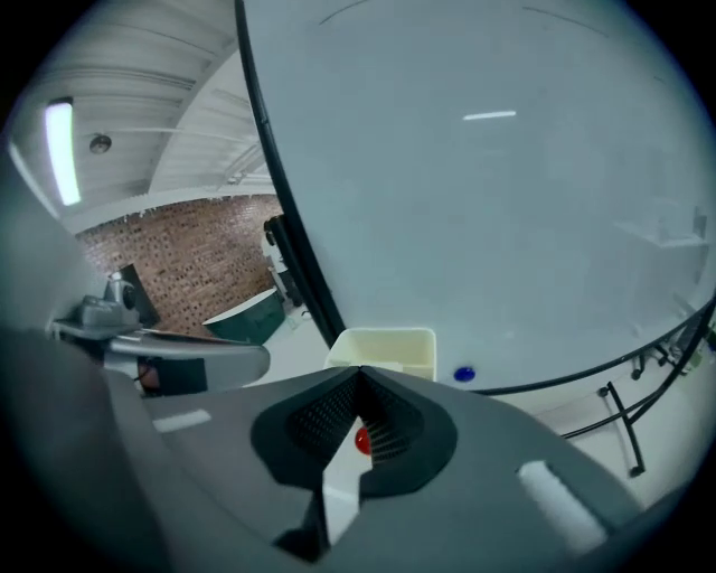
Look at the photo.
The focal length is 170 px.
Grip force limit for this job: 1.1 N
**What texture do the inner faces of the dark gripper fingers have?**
A fine grid of small bumps

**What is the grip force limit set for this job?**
The grip force limit is 1.1 N.

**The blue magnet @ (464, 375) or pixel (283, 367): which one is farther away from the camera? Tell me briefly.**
Between the blue magnet @ (464, 375) and pixel (283, 367), the more distant from the lens is pixel (283, 367).

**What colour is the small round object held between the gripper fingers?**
The small round object between the fingers is red.

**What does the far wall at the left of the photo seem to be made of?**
The far wall seems to be made of brick.

